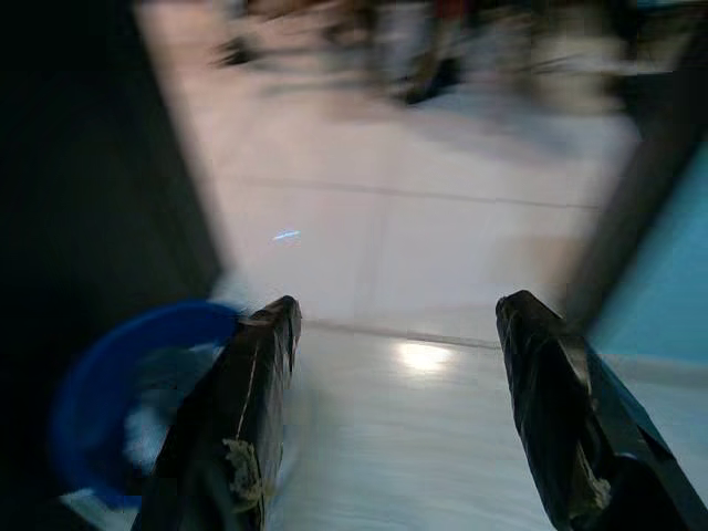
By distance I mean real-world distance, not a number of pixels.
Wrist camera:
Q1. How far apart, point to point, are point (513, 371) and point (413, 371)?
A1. 0.852m

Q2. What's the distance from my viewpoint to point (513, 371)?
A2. 0.095m

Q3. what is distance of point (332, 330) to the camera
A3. 0.998m

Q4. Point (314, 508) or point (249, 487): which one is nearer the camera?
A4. point (249, 487)

